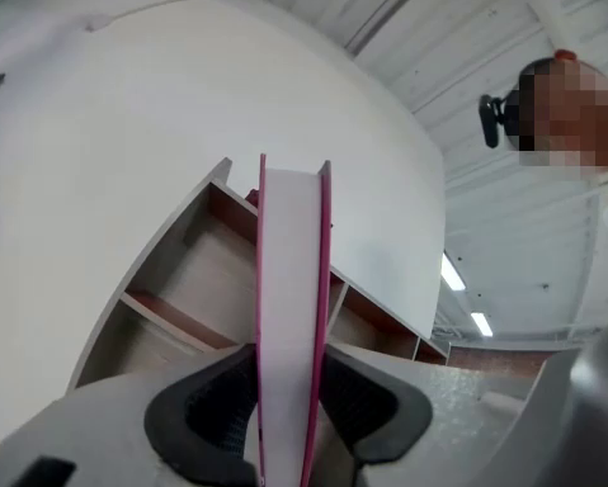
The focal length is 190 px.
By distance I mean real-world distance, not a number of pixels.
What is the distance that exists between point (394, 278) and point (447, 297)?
3.49 meters

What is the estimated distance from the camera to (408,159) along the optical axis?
0.96 metres

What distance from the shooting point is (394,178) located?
2.686 feet

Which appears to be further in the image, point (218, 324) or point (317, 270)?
point (218, 324)

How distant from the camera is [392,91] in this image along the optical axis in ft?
4.02

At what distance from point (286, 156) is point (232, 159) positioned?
160 mm

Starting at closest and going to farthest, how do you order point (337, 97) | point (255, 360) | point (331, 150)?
point (255, 360) < point (331, 150) < point (337, 97)

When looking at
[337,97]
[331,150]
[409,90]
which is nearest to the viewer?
[331,150]

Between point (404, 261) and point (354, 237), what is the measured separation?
0.28 m

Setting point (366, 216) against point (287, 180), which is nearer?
point (287, 180)

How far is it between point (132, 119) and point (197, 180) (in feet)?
0.87

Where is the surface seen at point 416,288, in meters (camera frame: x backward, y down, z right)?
(-0.724, 0.181, 0.468)

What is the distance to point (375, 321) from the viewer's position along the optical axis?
49.9 centimetres

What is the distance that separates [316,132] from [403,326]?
26.42 inches

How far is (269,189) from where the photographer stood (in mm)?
101

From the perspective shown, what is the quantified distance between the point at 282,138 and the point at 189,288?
493mm

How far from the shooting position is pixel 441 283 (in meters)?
2.86

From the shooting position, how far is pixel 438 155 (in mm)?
1335

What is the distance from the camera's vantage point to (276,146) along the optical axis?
1.739ft

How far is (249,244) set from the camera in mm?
417

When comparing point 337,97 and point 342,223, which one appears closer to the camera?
point 342,223

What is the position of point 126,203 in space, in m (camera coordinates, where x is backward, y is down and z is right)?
(-0.307, -0.090, -0.373)

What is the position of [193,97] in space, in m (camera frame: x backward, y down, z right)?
(-0.432, -0.436, -0.313)
